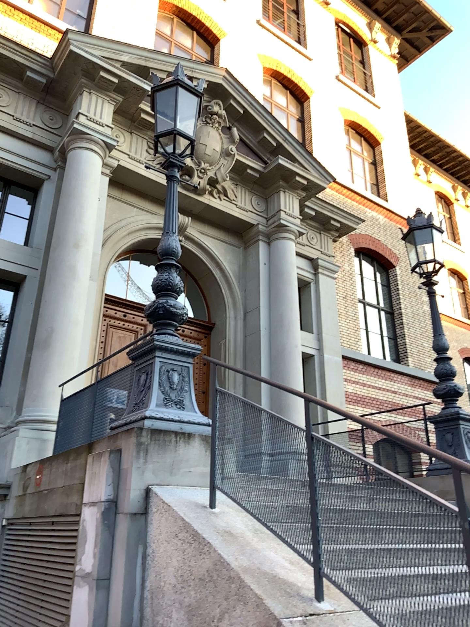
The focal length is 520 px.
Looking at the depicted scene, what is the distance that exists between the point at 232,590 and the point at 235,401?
1.20m

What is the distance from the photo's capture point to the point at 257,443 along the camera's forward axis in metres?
3.20

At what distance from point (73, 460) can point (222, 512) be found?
145cm

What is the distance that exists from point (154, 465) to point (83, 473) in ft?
1.98

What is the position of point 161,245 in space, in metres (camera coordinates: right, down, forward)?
(-0.67, -0.57, 4.78)

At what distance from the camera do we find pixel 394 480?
2.18m

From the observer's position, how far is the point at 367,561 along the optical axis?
7.36 ft

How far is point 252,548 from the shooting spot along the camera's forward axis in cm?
287

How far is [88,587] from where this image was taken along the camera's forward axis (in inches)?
131

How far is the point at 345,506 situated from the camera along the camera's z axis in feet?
7.99

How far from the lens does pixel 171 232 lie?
4.85m

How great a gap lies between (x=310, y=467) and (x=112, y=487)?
1539 millimetres

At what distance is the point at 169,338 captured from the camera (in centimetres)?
436

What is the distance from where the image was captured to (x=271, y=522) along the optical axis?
2955 millimetres

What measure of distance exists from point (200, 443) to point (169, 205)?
2227mm

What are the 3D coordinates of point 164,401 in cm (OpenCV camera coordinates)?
(-54, 74, 405)

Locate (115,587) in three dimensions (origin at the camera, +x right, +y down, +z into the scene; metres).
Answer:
(-0.75, 1.78, 3.29)
